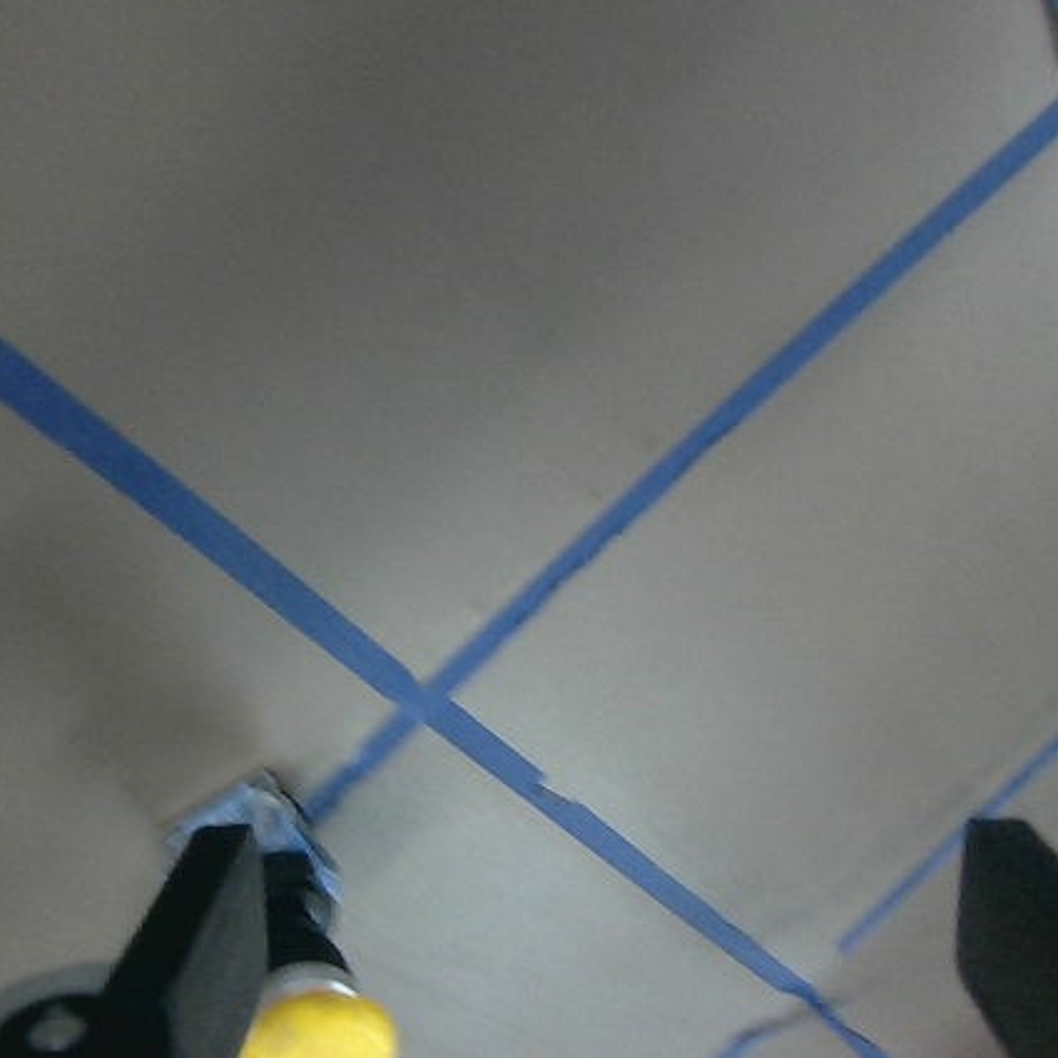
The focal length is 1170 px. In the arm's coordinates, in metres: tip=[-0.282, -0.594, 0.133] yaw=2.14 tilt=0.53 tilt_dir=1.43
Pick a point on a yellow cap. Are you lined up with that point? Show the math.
Yellow cap: pixel (317, 1056)
Going straight down, the gripper lands at: (340, 454)
Error right in the picture ≈ -0.036 m
Error up in the picture ≈ -0.103 m
Picture right, in the arm's axes = (cos(yaw), sin(yaw)) = (cos(2.14), sin(2.14)) = (-0.539, 0.842)
Picture up, in the arm's axes = (-sin(yaw), cos(yaw)) = (-0.842, -0.539)
Move = error right * picture right + error up * picture up = -0.036 * (-0.539, 0.842) + (-0.103) * (-0.842, -0.539) = (0.106, 0.025) m
Goal = tip + move = (-0.282, -0.594) + (0.106, 0.025) = (-0.176, -0.569) m
Distance to move = sqrt(0.106^2 + 0.025^2) = 0.109 m
Lined up (within 0.02 m)? 0.109 >= 0.02, so no
